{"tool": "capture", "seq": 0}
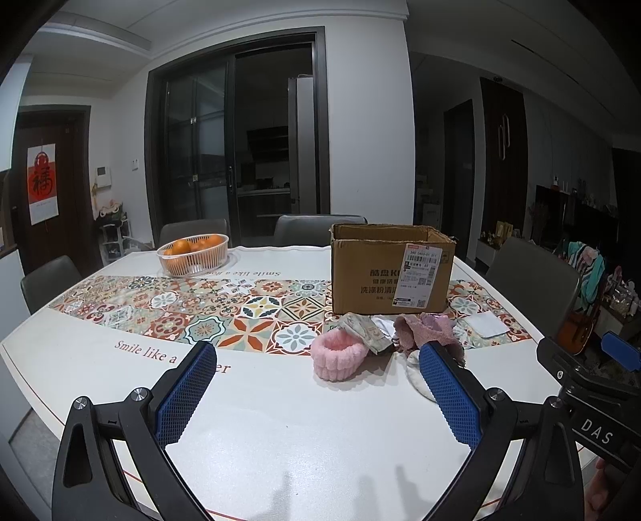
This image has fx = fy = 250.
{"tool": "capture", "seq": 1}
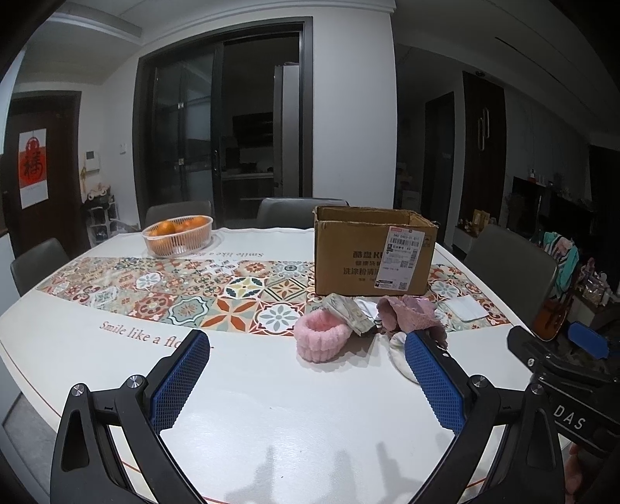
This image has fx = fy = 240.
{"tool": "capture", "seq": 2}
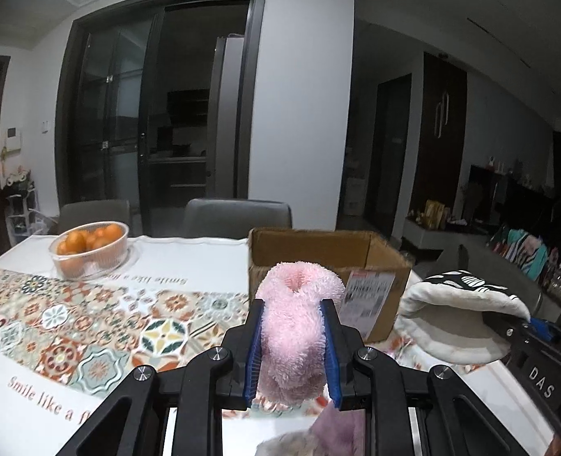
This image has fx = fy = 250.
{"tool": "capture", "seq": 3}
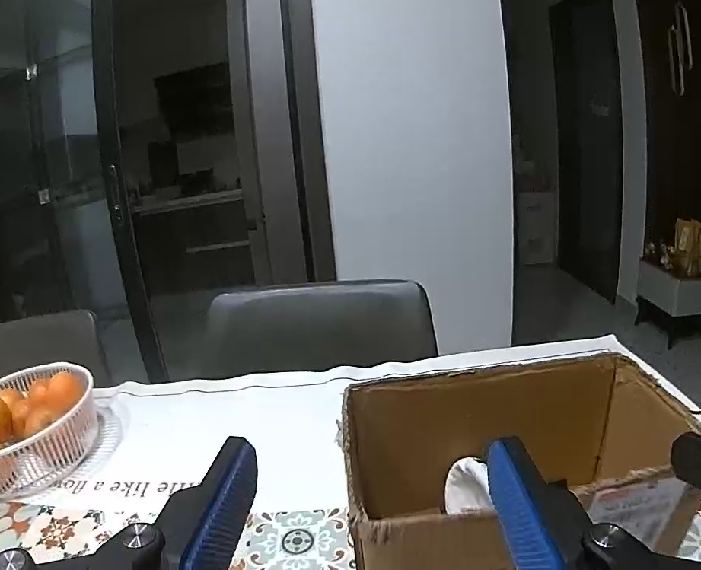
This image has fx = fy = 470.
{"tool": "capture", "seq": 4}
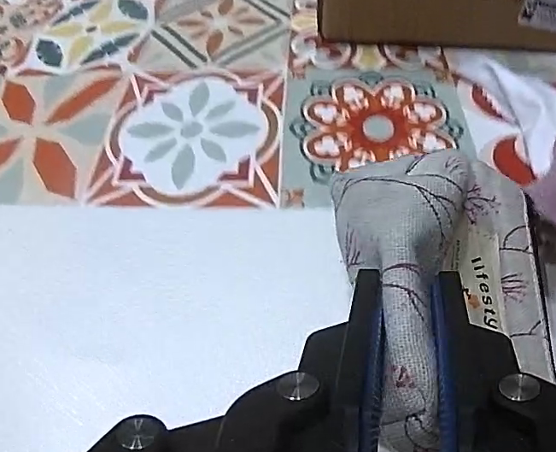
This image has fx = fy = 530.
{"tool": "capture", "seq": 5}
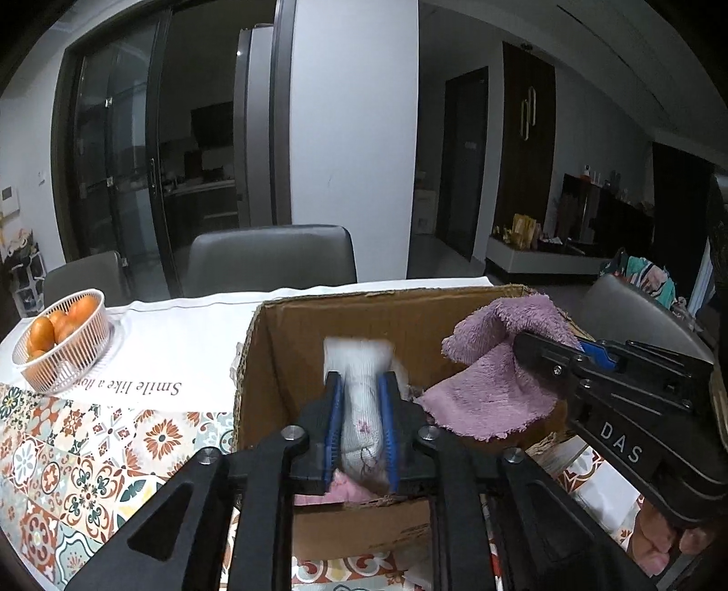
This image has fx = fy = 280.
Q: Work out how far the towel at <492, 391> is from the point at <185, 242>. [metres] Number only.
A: 3.579
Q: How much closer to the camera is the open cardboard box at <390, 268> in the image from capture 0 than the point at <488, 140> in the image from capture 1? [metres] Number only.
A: 1.444
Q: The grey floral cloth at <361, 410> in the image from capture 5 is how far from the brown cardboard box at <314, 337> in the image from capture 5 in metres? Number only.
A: 0.115
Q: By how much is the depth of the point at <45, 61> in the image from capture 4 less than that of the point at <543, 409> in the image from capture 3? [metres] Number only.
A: 0.053
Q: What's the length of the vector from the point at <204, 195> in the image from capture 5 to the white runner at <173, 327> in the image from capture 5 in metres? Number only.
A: 3.019
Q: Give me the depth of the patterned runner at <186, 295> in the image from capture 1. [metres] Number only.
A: 0.463
